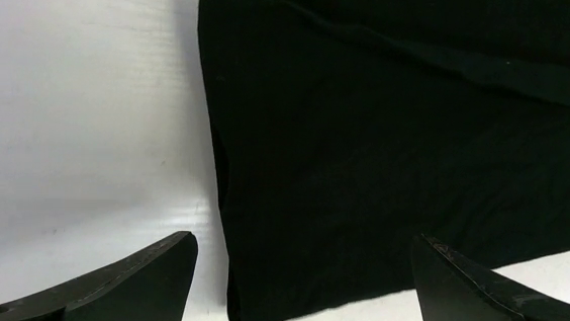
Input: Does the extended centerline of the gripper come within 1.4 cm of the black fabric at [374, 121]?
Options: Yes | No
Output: No
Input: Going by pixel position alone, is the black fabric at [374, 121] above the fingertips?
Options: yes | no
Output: yes
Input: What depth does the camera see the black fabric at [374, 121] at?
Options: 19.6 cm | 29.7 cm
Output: 19.6 cm
